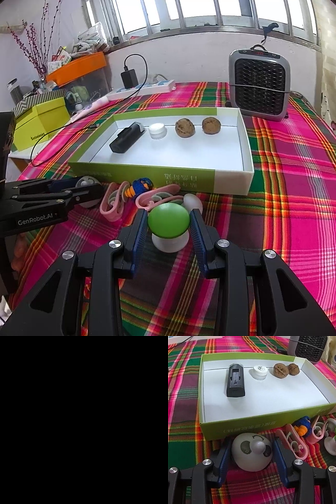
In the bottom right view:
Is the power strip at [197, 336] nearer the camera than the white suction cup at [331, 446], or is it the reverse?
1: the white suction cup
2: the power strip
=> 1
How far off is point [310, 390] from whoever took this picture?
1: 21.7 centimeters
2: 44.2 centimeters
=> 1
Tell me the distance between point [301, 410] and the green box at [252, 423].
1: 6.0 centimeters
2: 27.7 centimeters
3: 12.9 centimeters
4: 59.6 centimeters
=> 1
